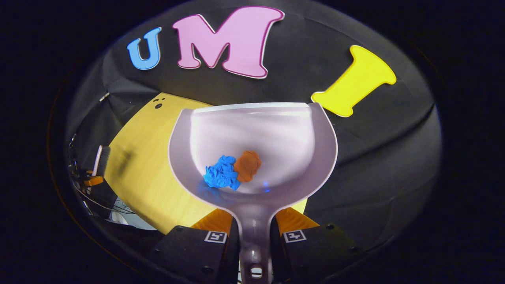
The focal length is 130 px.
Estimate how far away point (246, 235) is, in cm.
7.8
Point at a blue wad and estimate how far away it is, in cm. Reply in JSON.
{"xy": [221, 175], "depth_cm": 14.3}
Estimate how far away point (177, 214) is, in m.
0.337
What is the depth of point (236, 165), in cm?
14.9
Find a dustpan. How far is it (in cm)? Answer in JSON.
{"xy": [252, 138], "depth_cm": 16.2}
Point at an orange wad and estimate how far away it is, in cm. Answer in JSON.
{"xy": [247, 165], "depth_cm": 14.9}
